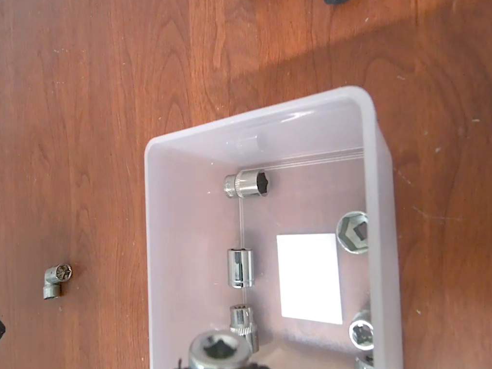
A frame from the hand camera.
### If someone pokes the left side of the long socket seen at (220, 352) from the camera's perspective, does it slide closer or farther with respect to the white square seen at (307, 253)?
Closer

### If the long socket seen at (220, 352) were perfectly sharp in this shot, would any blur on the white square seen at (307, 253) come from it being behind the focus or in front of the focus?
Behind the focus

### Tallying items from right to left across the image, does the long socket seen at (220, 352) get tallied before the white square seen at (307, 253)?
No

